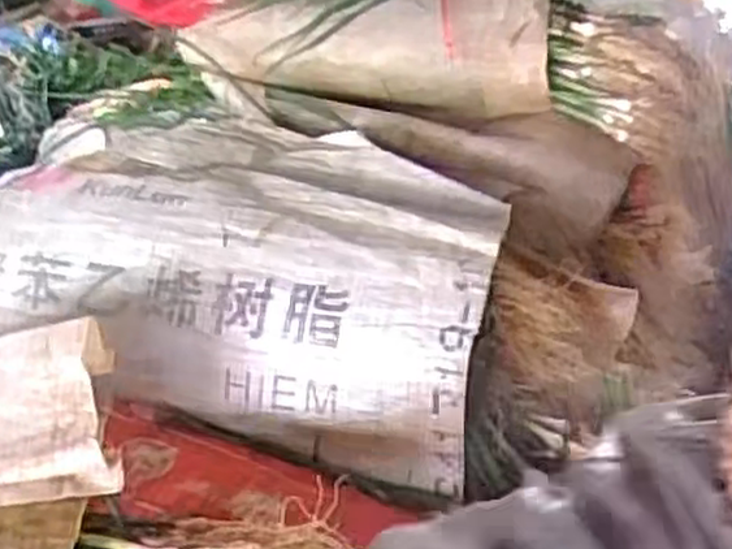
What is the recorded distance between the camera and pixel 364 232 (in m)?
0.733

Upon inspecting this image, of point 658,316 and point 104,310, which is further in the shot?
point 658,316

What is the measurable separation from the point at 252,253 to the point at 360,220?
0.091 m

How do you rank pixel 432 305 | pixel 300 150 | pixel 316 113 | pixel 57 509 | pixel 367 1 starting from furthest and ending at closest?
pixel 367 1 > pixel 316 113 > pixel 300 150 > pixel 432 305 > pixel 57 509

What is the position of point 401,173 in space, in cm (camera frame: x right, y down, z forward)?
(3.3, -9.4, 86.6)

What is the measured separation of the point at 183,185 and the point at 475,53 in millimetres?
401

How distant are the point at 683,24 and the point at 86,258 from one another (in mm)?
760

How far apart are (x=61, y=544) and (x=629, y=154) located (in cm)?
77.0

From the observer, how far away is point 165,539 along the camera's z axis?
1.765ft

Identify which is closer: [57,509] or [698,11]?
[57,509]

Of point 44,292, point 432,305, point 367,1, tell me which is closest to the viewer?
point 432,305

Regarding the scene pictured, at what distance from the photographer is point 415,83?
3.545ft

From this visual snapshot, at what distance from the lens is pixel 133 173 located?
82.5 cm

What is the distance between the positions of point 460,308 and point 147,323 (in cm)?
24.2

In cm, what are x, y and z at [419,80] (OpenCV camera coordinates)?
(6.2, -22.5, 107.7)

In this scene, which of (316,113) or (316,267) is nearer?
(316,267)

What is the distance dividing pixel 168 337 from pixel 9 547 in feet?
0.724

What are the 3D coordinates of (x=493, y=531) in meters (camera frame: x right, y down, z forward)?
(0.049, 0.098, 0.355)

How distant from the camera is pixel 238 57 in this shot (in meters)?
1.150

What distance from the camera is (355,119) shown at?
1022 mm

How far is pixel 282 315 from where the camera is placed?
0.693m

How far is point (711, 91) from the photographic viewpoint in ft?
3.619

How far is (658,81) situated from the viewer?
41.77 inches
